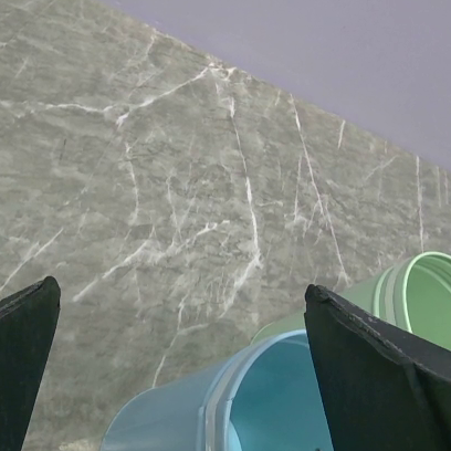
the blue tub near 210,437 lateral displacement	Right by 1 cm
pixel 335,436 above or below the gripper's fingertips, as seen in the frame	Below
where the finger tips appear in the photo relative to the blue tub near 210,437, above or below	Above
